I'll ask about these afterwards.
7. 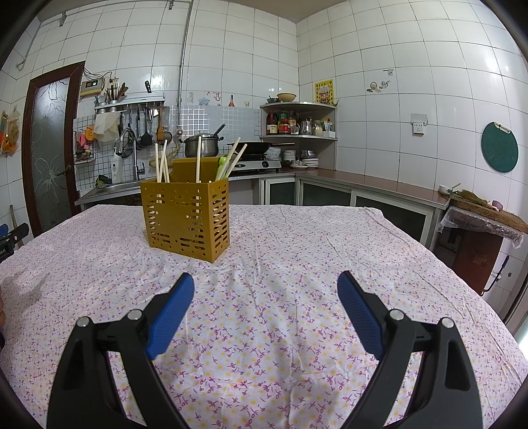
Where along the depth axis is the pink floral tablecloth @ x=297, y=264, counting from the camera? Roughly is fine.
around 31 cm
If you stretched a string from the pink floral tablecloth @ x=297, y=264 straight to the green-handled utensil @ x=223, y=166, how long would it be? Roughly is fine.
around 21 cm
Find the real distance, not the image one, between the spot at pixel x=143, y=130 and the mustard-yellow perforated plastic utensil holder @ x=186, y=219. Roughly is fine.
around 140 cm
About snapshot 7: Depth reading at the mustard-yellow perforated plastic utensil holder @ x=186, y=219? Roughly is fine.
around 31 cm
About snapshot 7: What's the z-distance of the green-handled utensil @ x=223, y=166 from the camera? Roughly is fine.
around 35 cm
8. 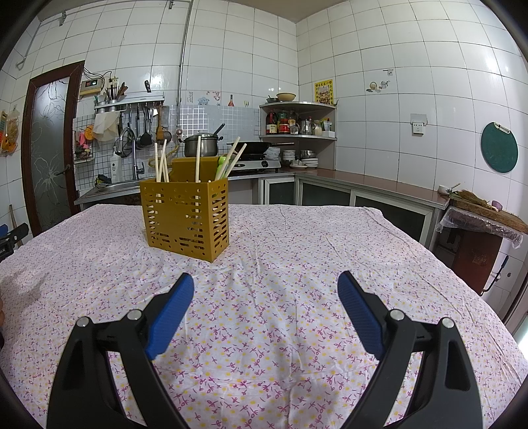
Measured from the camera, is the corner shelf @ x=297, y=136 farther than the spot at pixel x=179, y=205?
yes
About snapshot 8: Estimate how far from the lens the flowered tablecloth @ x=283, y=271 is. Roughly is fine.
around 30 cm
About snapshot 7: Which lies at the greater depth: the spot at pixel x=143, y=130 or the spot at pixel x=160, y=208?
the spot at pixel x=143, y=130
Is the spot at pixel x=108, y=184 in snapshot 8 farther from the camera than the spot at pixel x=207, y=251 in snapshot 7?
yes
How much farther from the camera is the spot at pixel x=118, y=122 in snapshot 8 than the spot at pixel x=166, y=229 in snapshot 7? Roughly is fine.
77 cm
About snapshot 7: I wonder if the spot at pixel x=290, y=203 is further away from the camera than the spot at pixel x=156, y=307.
yes
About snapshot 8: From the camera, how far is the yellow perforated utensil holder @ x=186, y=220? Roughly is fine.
around 31 cm
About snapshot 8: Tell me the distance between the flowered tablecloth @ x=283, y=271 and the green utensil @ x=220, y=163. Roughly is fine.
around 21 cm
